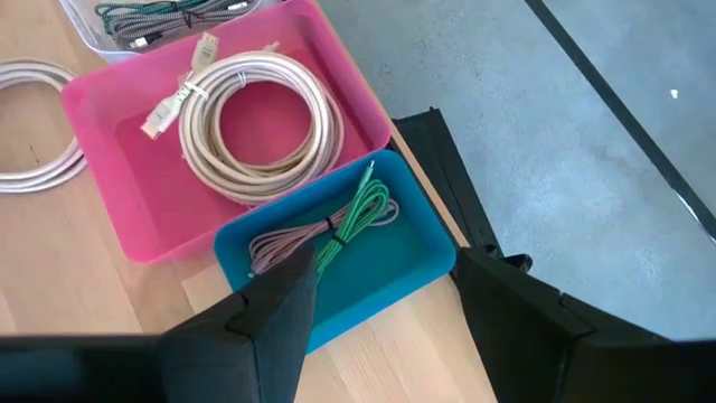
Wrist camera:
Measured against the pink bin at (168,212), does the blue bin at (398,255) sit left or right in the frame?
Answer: right
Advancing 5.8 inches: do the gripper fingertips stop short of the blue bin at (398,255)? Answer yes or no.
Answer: yes
